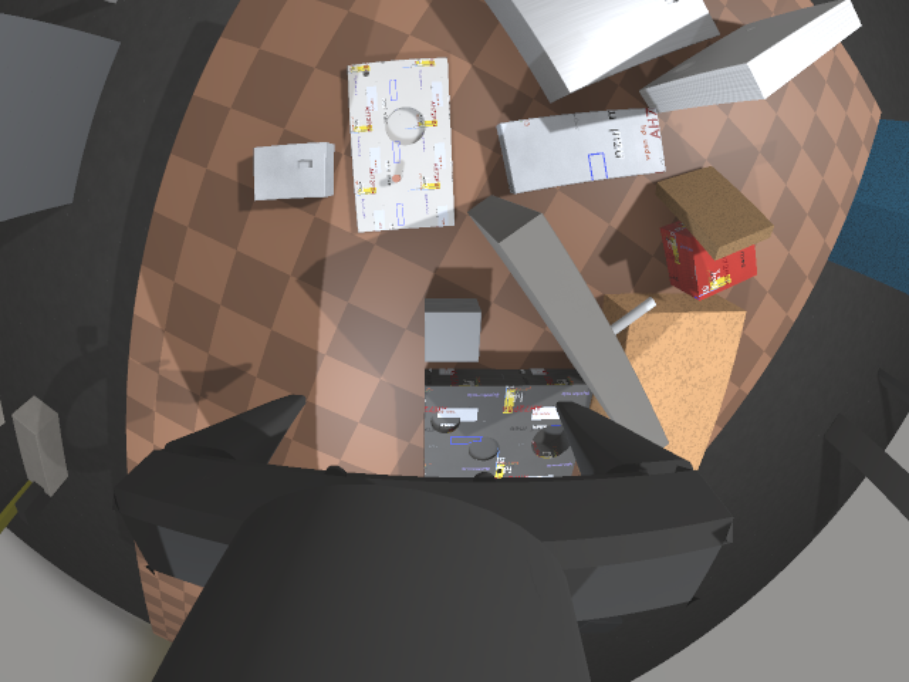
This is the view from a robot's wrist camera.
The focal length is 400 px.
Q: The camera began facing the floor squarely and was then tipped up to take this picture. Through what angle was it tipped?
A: 24°
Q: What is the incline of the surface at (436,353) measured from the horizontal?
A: 0°
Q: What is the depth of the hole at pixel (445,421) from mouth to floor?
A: 0.6 cm
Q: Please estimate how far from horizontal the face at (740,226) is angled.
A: 58°
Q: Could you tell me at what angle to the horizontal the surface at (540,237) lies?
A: 0°
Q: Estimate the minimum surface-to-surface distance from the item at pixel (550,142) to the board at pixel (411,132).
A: 3.8 cm
